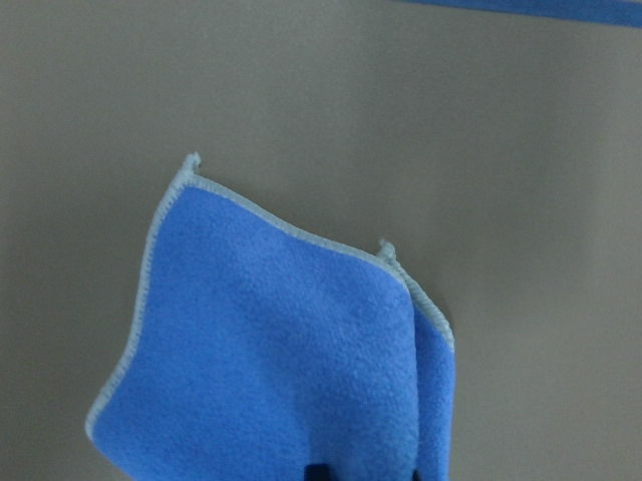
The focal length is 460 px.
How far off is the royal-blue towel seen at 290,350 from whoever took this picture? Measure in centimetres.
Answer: Estimated at 17.6 cm.
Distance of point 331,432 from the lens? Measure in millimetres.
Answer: I'd say 164 mm.
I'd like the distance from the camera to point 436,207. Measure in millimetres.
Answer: Around 197 mm.
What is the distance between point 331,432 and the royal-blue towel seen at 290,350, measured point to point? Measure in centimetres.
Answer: Somewhere around 3.3 cm.
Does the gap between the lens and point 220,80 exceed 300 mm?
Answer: No.
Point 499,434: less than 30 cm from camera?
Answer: Yes.
